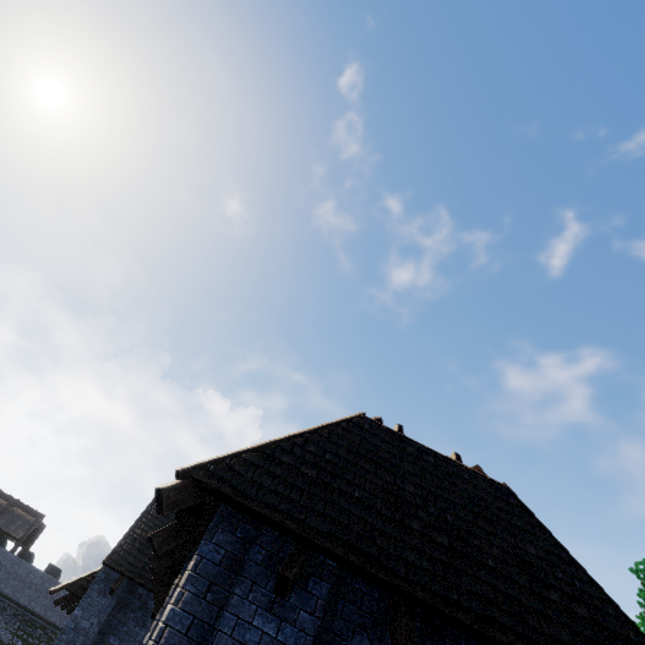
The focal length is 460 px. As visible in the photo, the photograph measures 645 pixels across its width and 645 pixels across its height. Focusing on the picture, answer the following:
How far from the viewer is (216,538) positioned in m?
5.47

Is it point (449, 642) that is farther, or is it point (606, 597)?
point (606, 597)

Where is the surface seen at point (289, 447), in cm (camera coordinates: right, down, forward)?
(-52, 189, 682)

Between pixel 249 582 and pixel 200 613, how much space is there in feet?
2.04

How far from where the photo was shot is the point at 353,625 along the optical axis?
216 inches

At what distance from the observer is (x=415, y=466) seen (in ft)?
26.7

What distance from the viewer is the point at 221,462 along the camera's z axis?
5833 mm

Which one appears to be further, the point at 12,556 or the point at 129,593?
the point at 12,556

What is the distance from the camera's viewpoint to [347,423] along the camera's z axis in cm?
847

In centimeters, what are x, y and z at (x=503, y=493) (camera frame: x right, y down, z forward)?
(318, 311, 865)

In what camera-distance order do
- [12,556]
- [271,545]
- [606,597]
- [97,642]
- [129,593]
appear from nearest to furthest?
[271,545], [606,597], [97,642], [129,593], [12,556]

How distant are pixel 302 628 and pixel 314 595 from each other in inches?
13.8

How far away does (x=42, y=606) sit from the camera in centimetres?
3487

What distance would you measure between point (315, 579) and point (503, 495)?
15.1 ft

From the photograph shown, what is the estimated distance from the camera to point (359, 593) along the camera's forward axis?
570 cm

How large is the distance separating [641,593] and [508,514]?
4.65 meters

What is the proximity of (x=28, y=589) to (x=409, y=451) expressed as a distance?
4188 centimetres

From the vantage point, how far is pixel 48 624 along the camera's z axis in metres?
34.4

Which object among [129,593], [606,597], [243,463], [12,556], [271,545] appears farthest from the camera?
[12,556]

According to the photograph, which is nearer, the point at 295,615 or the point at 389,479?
the point at 295,615

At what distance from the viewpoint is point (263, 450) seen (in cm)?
648

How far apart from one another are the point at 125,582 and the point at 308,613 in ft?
41.1

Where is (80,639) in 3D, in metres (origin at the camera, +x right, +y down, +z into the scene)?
(-7.42, 9.75, 13.30)
